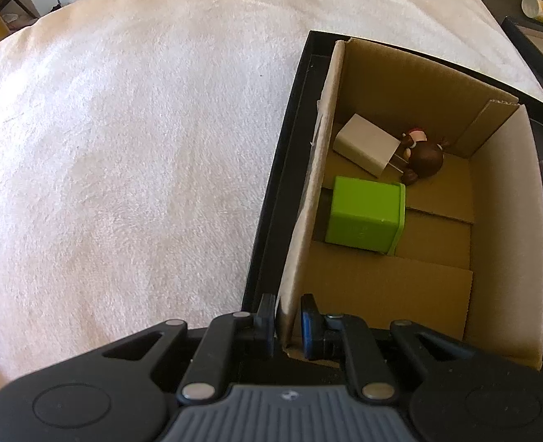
Operator: Camera distance of the cardboard box seen at [504, 216]?
Robot: 18.0 cm
Operator: Camera distance of the pale plush cover seen at [128, 137]?
Robot: 27.3 cm
Operator: Camera distance of pixel [129, 256]?
Robot: 23.2 cm
Operator: Camera distance of pixel [208, 318]?
Robot: 21.7 cm
Operator: Camera distance of pixel [477, 210]?
Robot: 21.9 cm
Operator: Camera distance of pixel [85, 434]?
Robot: 4.0 cm
Operator: Quick one: how much further out is pixel [345, 27] than pixel [44, 326]?
Robot: 11.3 cm
